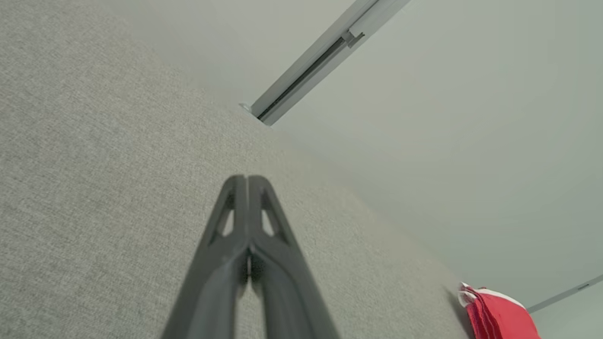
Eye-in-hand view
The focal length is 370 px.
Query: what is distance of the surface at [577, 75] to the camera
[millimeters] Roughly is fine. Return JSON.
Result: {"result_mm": 780}
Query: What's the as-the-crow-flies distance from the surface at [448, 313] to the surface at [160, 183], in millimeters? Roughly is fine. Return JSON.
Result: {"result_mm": 428}
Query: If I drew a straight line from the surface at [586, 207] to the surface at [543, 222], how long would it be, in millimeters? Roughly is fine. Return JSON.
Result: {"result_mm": 99}
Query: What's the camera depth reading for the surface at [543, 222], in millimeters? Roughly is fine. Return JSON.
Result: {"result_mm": 1012}
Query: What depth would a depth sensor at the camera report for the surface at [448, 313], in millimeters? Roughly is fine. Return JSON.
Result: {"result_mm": 513}
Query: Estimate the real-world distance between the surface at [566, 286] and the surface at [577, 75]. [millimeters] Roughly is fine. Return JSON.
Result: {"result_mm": 692}
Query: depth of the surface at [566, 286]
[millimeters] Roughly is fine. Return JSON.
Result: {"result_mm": 1171}
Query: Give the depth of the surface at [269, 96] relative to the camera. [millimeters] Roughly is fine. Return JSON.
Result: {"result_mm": 789}
